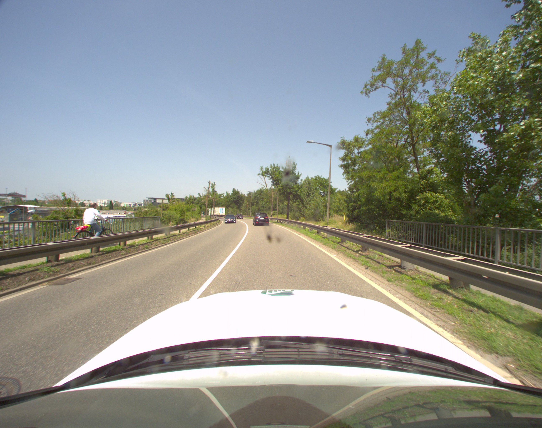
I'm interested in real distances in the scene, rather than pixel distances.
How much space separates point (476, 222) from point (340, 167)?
6.88 metres

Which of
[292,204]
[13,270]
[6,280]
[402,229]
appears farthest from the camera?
[292,204]

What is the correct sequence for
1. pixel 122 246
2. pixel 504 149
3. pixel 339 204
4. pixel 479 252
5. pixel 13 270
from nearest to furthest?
pixel 13 270, pixel 504 149, pixel 479 252, pixel 122 246, pixel 339 204

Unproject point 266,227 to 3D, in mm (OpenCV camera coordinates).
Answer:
(-859, 1502, 20424)

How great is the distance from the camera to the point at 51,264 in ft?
17.3

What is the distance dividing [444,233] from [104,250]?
1297 centimetres

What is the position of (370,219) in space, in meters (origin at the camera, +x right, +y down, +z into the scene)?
(6.50, 0.46, 13.72)

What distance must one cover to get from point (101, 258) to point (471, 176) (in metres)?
11.8

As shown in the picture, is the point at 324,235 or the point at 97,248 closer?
the point at 97,248

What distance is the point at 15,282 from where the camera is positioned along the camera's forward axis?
13.9ft

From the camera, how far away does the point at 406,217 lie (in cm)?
1044

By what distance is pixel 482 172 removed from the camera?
602cm

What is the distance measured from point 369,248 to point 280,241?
5086 mm

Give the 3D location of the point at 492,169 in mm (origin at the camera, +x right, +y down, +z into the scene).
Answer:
(6172, -1207, 5758)

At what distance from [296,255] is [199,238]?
7.95 m

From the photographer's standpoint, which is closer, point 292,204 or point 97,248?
point 97,248

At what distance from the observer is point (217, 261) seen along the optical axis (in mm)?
6574

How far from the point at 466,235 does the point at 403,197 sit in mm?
4881

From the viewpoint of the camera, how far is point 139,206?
55.6 feet

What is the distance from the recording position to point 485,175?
5.95m

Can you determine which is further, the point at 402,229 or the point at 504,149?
the point at 402,229

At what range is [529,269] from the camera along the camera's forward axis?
5.08 m

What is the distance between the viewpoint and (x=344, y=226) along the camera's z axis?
17.0 m
